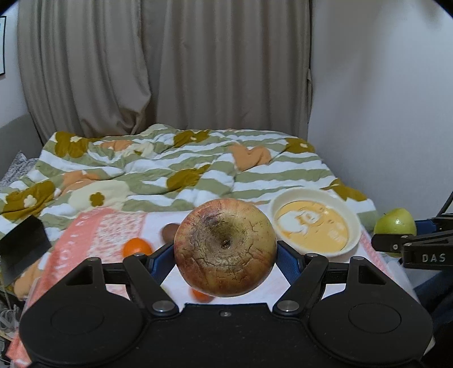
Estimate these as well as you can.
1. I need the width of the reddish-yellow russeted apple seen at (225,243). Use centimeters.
6.4
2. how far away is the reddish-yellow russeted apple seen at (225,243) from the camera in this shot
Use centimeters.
12.5
